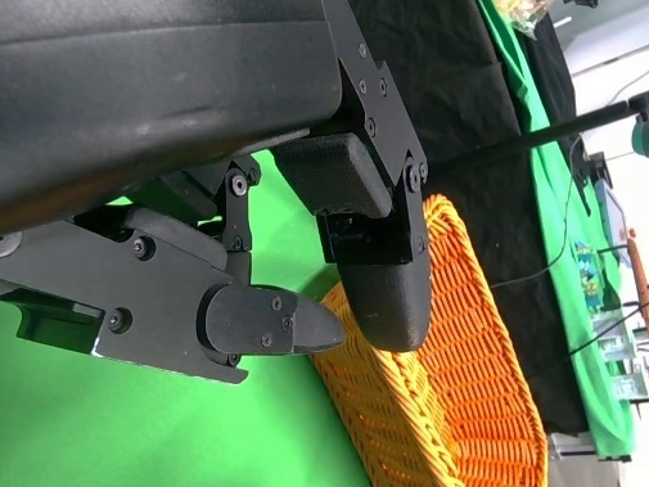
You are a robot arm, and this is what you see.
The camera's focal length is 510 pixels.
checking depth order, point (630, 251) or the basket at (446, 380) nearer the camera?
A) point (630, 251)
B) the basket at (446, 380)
B)
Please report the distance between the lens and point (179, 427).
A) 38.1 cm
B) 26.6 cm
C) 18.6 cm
B)
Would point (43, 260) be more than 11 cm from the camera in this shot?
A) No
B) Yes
A)
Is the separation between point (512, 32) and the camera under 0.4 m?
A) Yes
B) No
B)
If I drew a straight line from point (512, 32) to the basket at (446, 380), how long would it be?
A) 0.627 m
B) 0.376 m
A)
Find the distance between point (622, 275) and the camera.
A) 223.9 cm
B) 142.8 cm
B)
